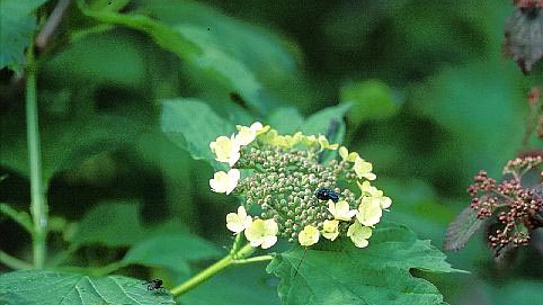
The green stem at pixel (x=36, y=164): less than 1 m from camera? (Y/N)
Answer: Y
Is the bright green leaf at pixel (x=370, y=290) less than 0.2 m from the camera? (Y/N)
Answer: N
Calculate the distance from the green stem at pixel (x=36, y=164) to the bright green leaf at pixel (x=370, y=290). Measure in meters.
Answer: 0.215 m
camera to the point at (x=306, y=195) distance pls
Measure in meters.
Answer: 0.564 m
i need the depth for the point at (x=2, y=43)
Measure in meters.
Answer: 0.631 m
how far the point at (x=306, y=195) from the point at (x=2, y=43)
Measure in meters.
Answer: 0.178 m
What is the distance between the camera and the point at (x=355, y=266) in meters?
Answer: 0.572 m
